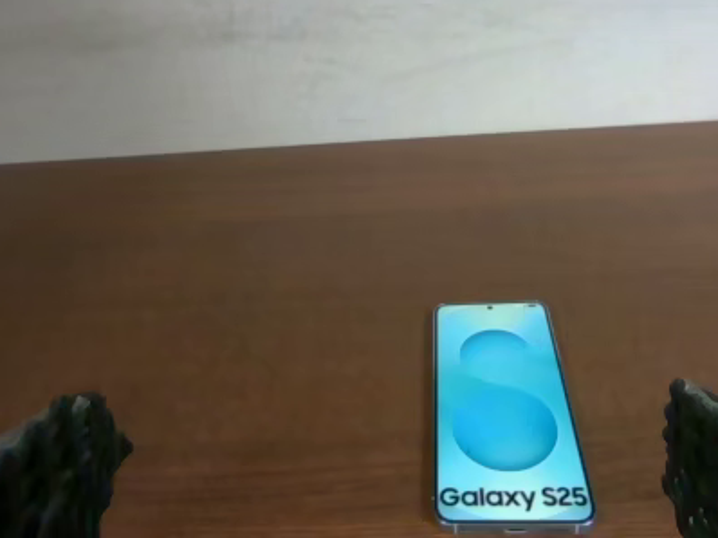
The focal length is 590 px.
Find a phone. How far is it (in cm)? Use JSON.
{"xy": [513, 486], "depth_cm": 26.0}
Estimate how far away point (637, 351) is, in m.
0.336
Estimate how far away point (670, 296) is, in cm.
37.6
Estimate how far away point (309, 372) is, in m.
0.338
